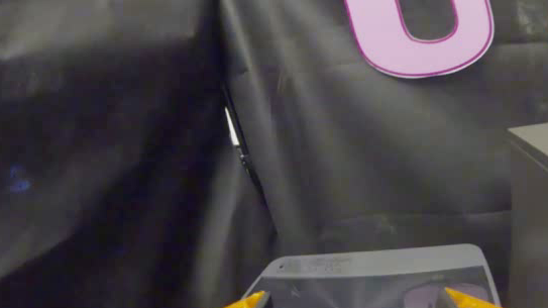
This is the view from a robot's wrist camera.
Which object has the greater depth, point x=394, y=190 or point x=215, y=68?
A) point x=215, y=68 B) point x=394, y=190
A) point x=215, y=68
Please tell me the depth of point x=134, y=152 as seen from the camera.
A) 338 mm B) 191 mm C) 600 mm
A) 338 mm
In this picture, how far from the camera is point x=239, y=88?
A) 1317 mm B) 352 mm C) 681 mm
B) 352 mm
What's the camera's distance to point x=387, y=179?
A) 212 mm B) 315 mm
B) 315 mm
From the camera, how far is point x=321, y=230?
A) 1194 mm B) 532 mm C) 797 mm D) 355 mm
D) 355 mm
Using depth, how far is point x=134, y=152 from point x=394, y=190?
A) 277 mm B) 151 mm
A) 277 mm
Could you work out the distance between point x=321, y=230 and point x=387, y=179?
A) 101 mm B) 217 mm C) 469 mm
A) 101 mm
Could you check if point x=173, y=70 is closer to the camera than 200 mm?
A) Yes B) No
B) No
